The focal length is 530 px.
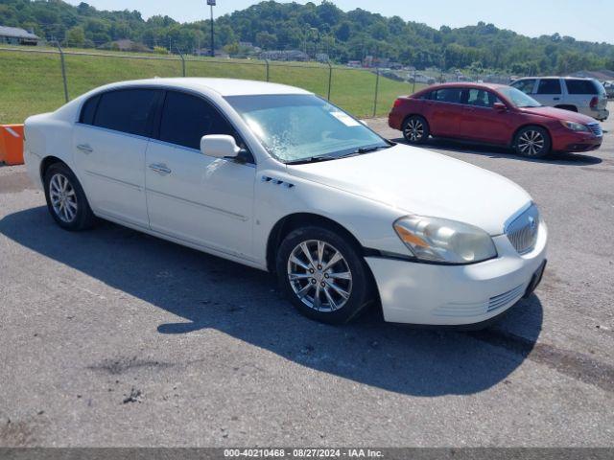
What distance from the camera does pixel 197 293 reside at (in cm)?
417

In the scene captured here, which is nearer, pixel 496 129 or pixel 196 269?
pixel 196 269

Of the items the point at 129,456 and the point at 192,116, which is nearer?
the point at 129,456

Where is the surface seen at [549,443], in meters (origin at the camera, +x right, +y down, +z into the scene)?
(1.20, 1.05, 2.64)

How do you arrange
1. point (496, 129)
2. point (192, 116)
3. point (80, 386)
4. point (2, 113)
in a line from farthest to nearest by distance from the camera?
1. point (2, 113)
2. point (496, 129)
3. point (192, 116)
4. point (80, 386)

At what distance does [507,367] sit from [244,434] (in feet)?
5.54

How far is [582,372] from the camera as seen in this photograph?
3.27 metres

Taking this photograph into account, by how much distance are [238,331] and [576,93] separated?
16.3 m

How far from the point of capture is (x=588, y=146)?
1088 centimetres

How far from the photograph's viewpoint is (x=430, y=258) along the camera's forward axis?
126 inches

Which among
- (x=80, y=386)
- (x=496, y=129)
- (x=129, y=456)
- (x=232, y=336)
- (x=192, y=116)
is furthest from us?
(x=496, y=129)

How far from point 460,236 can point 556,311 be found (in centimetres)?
140

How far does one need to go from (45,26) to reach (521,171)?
73498mm

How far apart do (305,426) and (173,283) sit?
2051mm

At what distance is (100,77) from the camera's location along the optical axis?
3108 centimetres

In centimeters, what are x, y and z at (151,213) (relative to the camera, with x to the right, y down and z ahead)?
(-135, -14, 462)

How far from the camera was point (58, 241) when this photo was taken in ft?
17.2

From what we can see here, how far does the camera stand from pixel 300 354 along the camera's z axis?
337 centimetres

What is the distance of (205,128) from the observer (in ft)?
14.1

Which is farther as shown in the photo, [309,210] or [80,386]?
[309,210]

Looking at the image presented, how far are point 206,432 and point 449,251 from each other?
1702 mm

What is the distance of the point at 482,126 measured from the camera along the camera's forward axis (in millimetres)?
11719

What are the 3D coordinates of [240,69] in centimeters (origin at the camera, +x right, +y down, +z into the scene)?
(-468, -1128, 3753)
